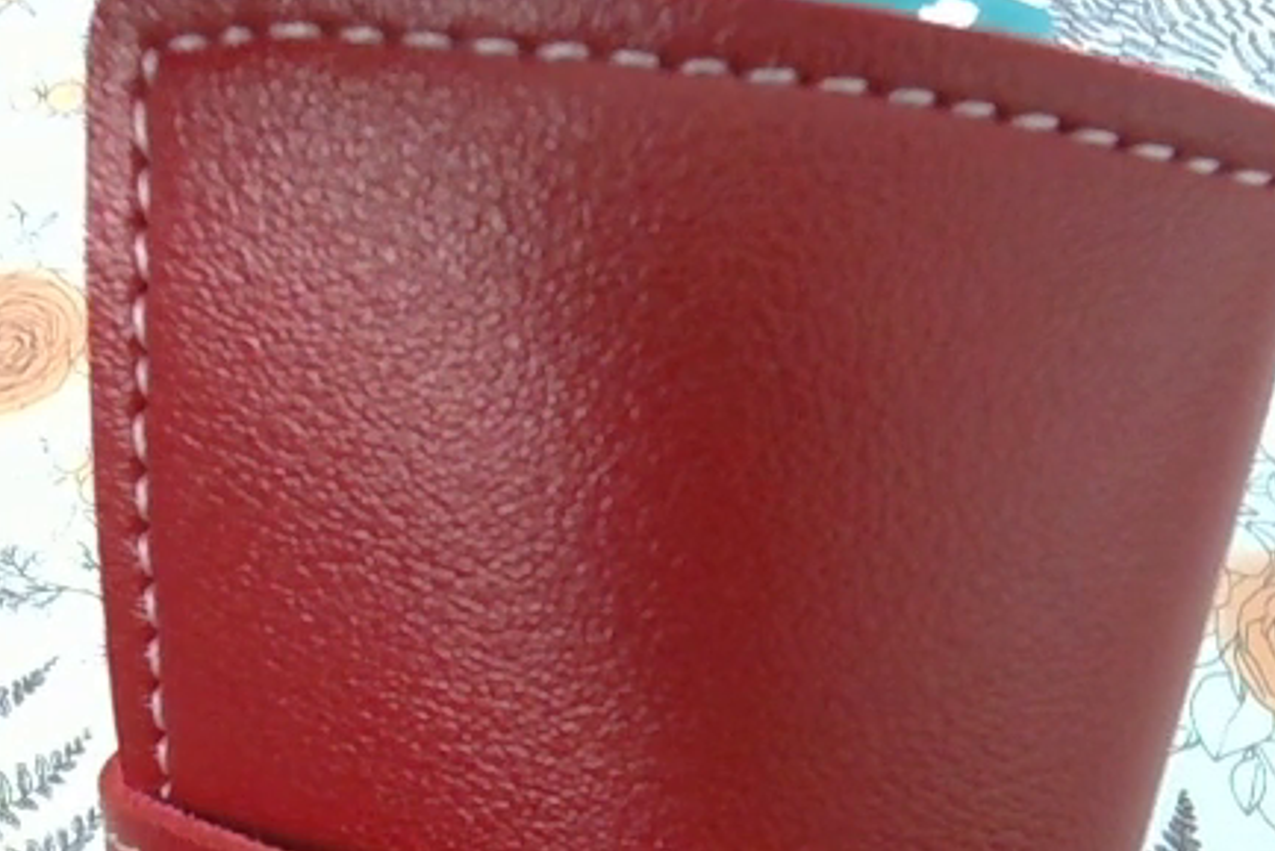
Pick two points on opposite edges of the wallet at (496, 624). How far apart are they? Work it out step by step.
True size: about 5.7 cm
Endpoints: (107, 624), (1202, 624)
Apparent size = 1202 - 107 = 1095 px
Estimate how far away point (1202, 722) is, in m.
0.222
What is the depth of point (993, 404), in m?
0.052
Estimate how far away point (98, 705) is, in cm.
23.0
